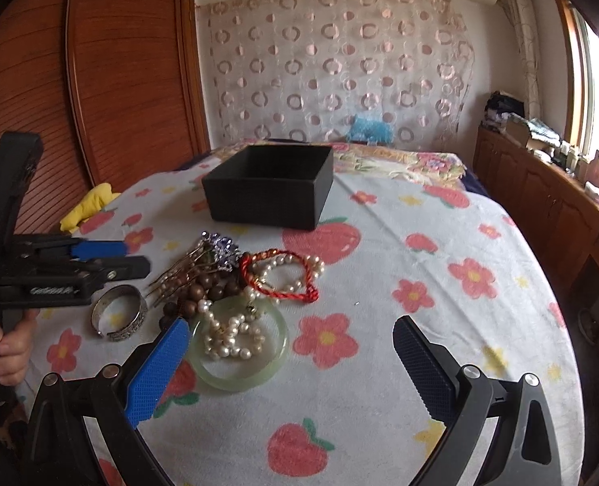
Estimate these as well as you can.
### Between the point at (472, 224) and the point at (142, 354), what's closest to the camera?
point at (142, 354)

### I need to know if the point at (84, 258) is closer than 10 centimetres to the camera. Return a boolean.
false

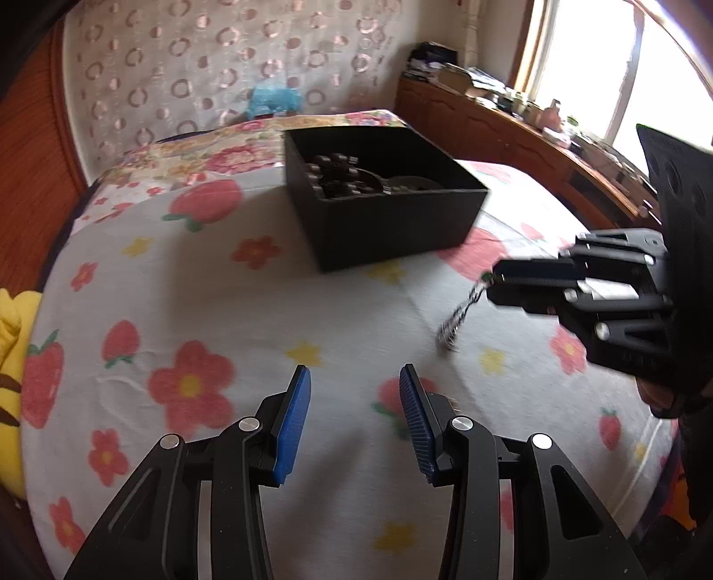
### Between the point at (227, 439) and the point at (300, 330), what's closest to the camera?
point at (227, 439)

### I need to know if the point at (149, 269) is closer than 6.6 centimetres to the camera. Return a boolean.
false

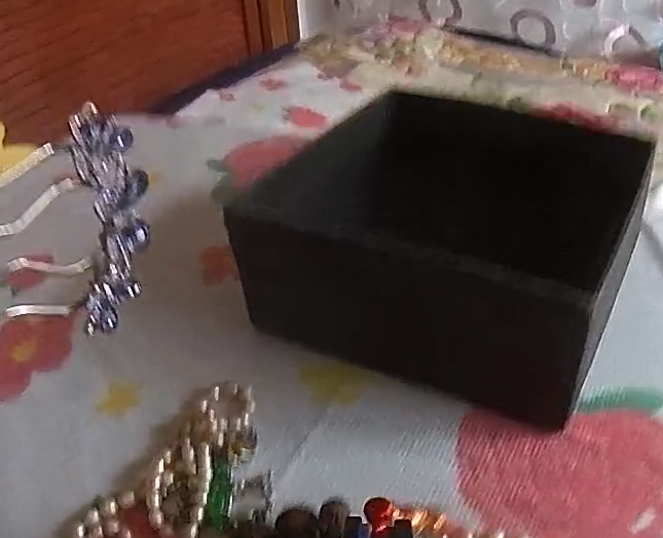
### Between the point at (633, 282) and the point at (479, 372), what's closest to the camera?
point at (479, 372)

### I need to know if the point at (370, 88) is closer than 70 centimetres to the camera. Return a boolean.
false

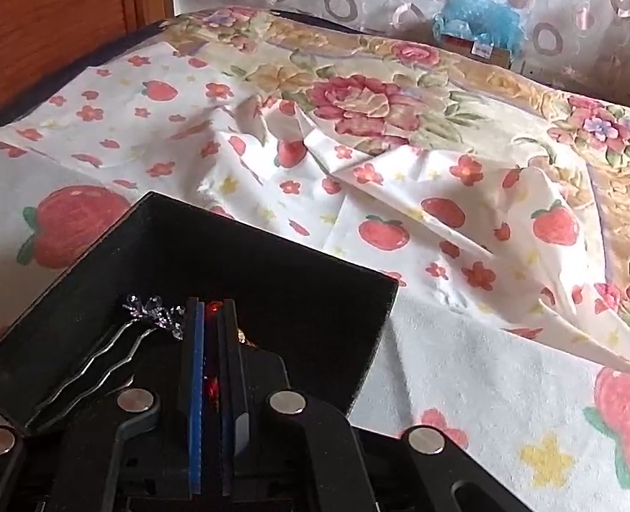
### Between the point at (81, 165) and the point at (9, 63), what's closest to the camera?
point at (81, 165)

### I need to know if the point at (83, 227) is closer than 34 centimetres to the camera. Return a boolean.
true

